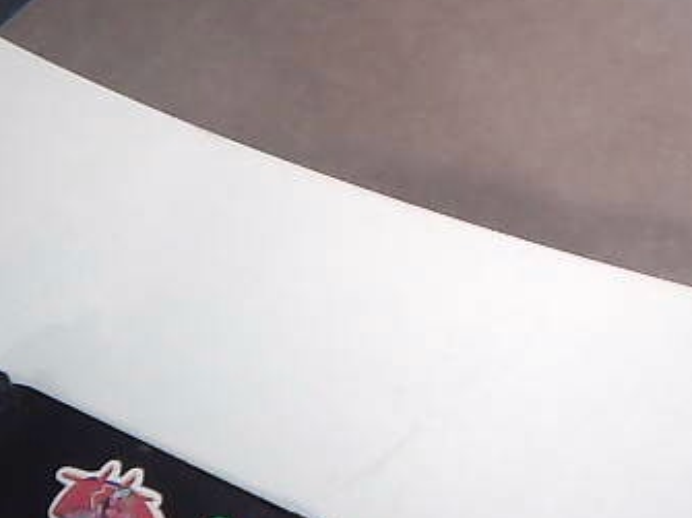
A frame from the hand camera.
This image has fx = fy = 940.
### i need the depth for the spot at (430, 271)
421 millimetres.

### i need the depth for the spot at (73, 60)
1671 millimetres.

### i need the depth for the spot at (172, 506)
335 millimetres.

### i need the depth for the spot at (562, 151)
1459 millimetres.

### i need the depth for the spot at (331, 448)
373 millimetres.

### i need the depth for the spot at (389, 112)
1538 millimetres.

